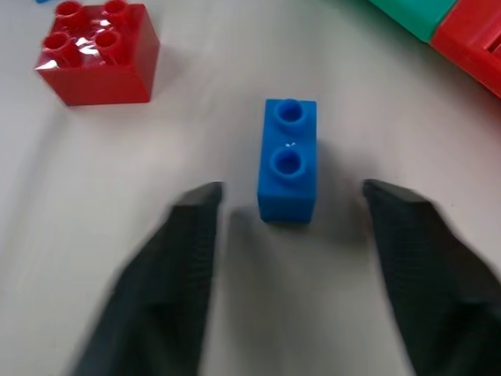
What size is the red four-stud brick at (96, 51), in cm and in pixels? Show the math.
Real size ~ 3.7 cm
Opposite edges: (95, 4), (99, 104)
Size in pixels = sqrt((99 - 95)**2 + (104 - 4)**2) = 100 px
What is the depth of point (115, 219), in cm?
11.2
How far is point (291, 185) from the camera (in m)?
0.091
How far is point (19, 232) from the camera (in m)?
0.111
